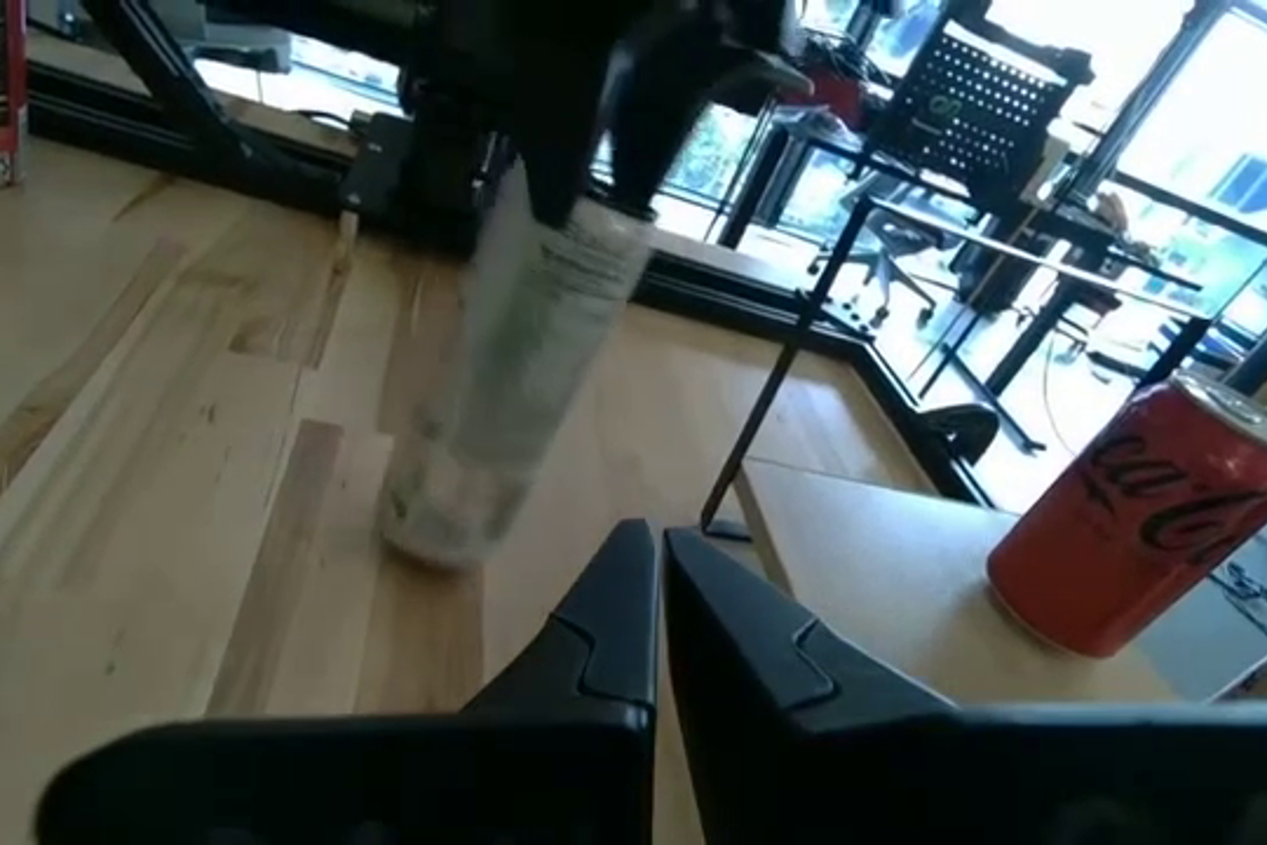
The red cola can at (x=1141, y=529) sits 29.9 cm from the camera.
